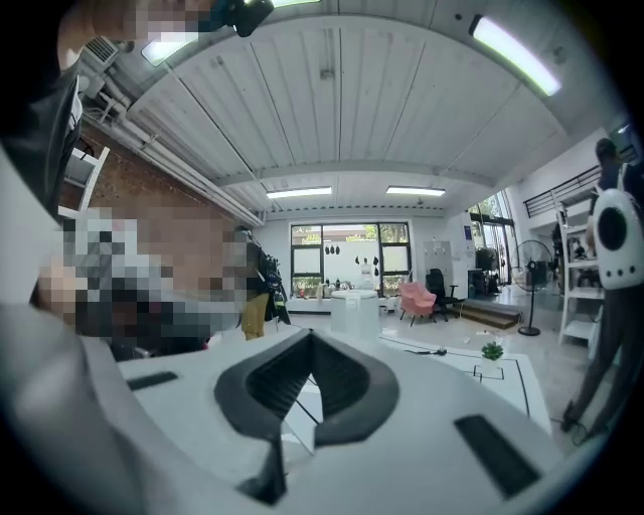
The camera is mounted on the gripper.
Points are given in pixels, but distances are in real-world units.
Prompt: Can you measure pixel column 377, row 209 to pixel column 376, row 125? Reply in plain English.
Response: Around 2.70 m.

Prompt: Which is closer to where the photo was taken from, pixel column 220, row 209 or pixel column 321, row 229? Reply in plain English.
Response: Pixel column 220, row 209 is closer to the camera.

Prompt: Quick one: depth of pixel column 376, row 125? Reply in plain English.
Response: It's 1.47 m away.

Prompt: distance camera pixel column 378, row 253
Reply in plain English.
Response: I'd estimate 4.19 m.

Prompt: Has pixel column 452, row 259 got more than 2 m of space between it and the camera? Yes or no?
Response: Yes.

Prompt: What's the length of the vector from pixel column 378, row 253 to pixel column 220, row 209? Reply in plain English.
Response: That's roughly 4.19 m.

